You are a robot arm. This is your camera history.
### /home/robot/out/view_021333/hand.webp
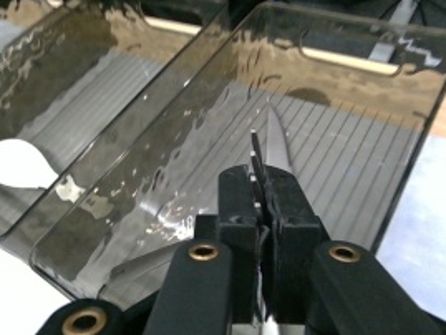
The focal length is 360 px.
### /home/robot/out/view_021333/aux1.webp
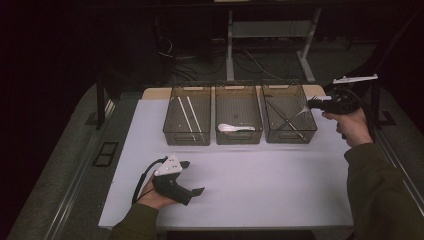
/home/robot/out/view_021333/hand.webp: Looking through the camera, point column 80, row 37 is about 15.0 in away.
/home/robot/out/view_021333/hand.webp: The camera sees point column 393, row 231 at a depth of 9.5 in.
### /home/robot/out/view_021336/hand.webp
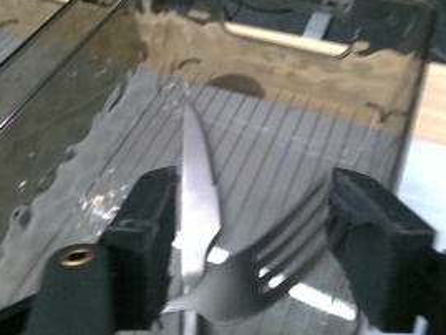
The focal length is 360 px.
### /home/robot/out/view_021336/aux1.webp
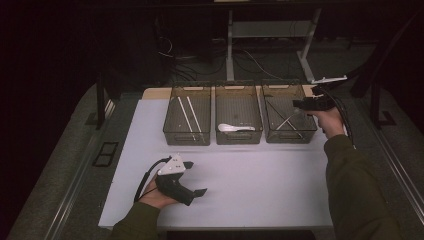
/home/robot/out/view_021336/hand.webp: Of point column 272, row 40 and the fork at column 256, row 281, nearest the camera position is the fork at column 256, row 281.
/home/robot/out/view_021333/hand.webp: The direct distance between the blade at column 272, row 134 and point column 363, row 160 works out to 2.9 in.
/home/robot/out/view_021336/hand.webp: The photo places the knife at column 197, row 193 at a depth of 8.1 in.
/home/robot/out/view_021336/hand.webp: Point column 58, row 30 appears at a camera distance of 7.5 in.
